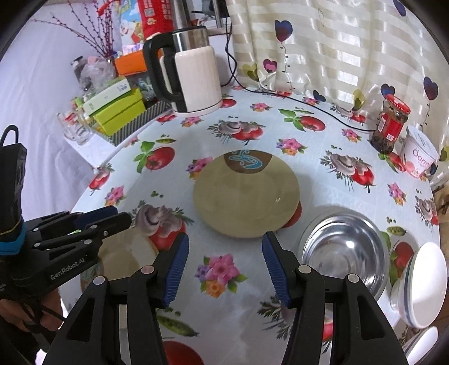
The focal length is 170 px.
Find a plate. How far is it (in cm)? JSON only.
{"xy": [245, 193], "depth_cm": 24.4}
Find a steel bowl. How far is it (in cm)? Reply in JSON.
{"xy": [340, 242], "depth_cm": 17.9}
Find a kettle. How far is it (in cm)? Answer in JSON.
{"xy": [184, 79], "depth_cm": 33.0}
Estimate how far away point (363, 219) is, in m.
0.156
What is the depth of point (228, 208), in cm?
23.2
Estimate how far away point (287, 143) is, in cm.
30.6
